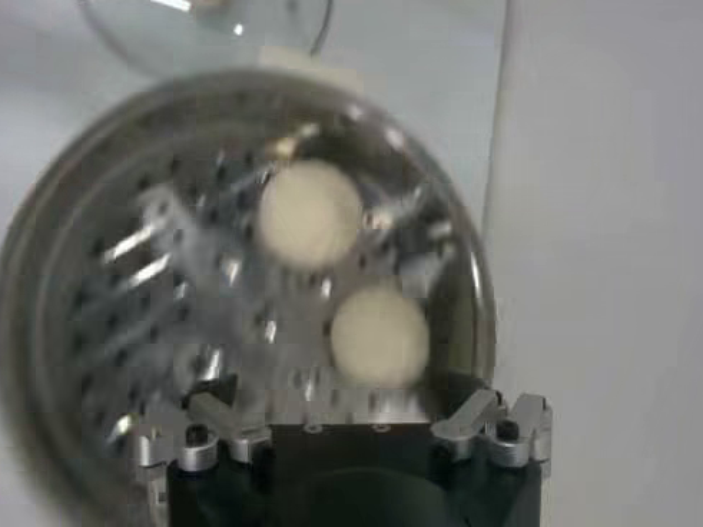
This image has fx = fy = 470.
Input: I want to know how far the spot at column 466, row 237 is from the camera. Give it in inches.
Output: Looks like 12.9 in.
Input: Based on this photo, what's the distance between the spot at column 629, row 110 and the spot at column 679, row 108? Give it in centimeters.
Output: Around 9.1 cm.
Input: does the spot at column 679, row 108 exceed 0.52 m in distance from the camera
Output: yes
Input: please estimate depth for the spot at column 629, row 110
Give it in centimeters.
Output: 69.6 cm or so.
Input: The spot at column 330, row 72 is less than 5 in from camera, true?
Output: no
